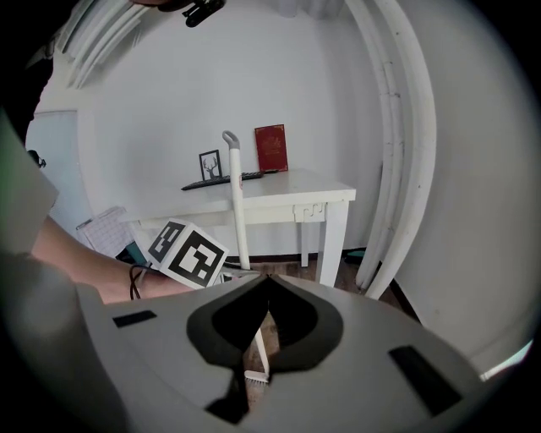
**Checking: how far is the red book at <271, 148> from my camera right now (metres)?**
0.697 m

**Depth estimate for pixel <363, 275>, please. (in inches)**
26.8 in

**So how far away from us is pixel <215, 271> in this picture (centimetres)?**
15.3 cm

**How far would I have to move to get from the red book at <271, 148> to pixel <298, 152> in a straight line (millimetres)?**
171 mm

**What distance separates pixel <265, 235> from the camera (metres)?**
0.974 m

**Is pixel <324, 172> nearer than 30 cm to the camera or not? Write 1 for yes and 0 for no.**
0

